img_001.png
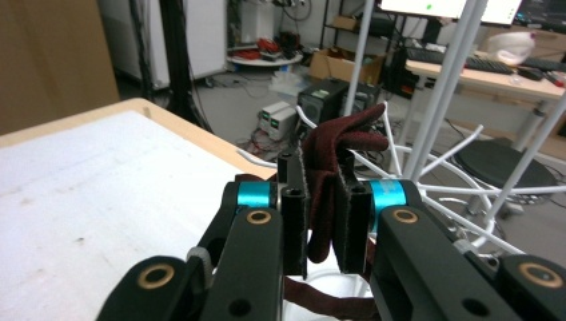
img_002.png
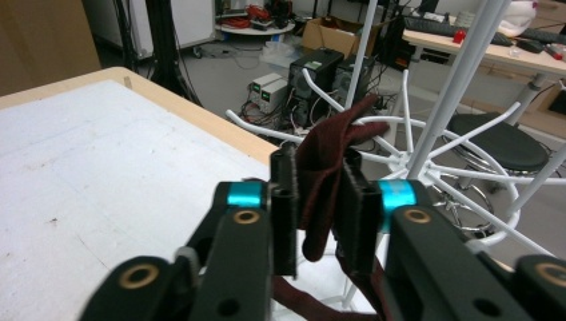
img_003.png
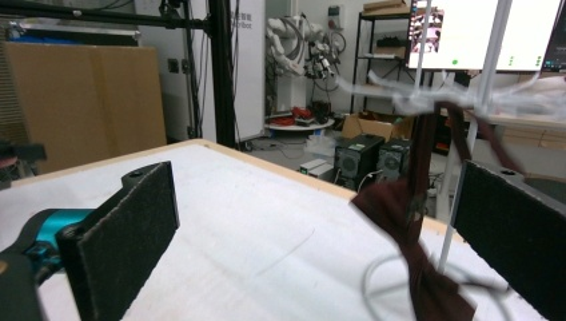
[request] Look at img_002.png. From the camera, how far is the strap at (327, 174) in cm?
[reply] 9.4 cm
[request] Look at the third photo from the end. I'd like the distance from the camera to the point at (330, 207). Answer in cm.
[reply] 9.7 cm
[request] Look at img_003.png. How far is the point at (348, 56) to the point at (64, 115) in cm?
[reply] 290.0 cm
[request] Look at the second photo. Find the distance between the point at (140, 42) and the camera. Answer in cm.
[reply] 186.1 cm
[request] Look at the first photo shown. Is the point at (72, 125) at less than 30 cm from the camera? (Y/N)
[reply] N
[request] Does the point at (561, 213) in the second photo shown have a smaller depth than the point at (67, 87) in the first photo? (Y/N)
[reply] Y
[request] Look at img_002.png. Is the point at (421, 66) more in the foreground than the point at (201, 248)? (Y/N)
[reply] N
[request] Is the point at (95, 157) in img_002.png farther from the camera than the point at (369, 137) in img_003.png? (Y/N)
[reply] N
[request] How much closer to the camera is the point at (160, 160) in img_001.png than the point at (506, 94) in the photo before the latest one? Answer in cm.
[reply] 98.8 cm
